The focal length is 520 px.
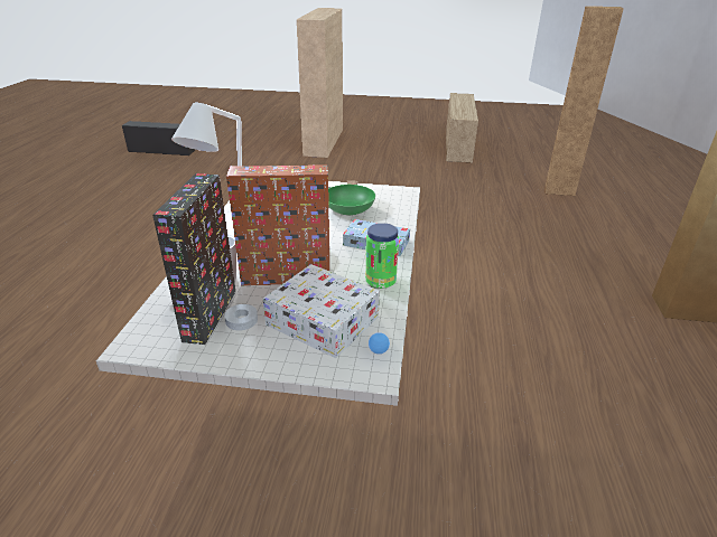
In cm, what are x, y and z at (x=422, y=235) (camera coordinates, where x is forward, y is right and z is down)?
(296.4, 37.0, -19.0)

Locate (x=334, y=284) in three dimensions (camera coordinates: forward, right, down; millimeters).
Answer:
(1120, -52, 35)

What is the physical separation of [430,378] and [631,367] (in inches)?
32.09

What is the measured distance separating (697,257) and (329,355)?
1.867 m

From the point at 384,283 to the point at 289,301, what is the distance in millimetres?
260

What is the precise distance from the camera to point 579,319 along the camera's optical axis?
7.623 feet

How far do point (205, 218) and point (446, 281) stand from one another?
173.5 centimetres

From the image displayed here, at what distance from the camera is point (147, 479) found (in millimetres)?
1614

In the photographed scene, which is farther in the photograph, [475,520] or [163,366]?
[475,520]

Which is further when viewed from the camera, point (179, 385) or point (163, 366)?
point (179, 385)

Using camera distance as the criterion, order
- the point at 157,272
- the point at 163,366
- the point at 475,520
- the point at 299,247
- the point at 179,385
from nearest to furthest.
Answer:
the point at 163,366, the point at 299,247, the point at 475,520, the point at 179,385, the point at 157,272

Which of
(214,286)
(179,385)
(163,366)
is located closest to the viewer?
(163,366)

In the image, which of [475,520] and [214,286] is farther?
[475,520]

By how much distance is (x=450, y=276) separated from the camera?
2.604 metres

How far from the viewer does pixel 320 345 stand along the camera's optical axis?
1036 mm

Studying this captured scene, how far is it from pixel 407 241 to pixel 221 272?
0.527 m

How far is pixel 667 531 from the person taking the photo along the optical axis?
1.490 m

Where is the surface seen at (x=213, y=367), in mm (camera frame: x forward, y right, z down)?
(1004, -282, 193)

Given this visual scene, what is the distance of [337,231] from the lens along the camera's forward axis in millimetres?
1477

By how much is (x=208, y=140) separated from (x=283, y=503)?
107.9 cm

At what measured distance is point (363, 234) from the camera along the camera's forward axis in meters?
1.387

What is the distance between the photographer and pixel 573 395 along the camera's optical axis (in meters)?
1.934

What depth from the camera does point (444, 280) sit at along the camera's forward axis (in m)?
2.577
